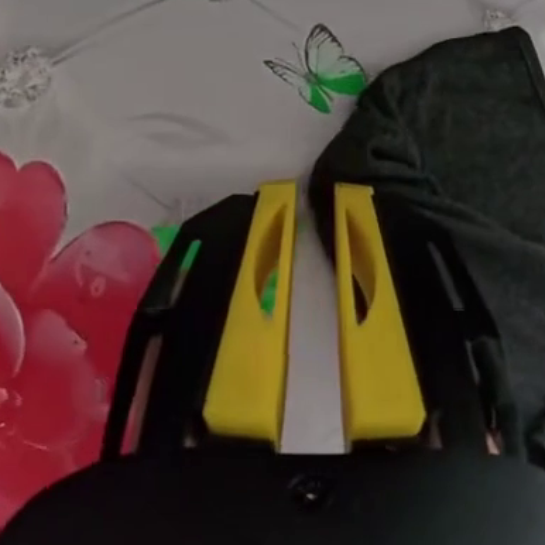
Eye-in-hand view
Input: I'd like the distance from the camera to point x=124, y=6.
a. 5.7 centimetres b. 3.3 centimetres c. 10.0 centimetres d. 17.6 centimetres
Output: d
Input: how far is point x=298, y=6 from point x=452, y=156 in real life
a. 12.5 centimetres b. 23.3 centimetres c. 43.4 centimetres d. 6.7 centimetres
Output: a
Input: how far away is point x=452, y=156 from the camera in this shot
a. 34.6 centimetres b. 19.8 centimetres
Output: b
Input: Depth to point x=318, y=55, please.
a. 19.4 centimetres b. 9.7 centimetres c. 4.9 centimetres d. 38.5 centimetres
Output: a
